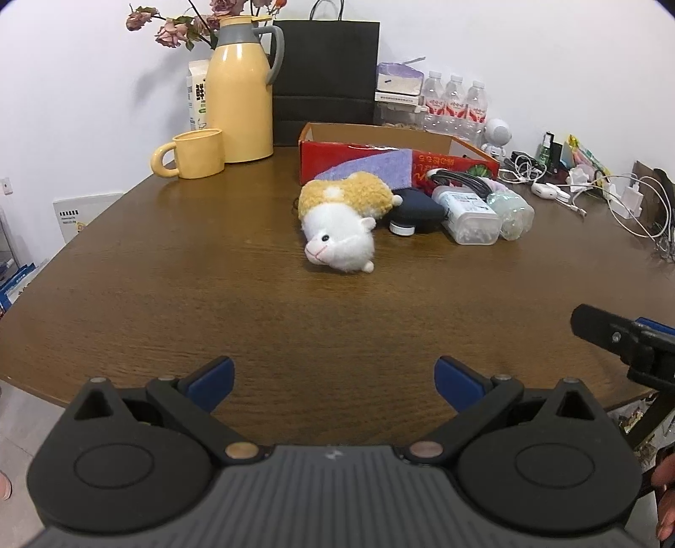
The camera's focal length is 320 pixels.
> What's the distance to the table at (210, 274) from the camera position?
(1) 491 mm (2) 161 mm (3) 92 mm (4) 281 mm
(4)
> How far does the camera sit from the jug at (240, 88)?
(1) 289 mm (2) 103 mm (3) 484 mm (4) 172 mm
(3)
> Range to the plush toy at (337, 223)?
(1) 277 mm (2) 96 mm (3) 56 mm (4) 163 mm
(1)
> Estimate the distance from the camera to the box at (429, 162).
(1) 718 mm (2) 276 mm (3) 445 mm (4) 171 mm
(3)
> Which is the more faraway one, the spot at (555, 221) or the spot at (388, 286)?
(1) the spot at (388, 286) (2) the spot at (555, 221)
(2)
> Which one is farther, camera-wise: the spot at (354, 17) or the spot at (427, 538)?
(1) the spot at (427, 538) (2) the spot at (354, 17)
(2)
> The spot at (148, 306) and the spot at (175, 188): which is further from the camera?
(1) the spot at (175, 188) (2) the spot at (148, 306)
(1)
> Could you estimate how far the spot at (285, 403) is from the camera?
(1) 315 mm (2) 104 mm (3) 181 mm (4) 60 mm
(3)
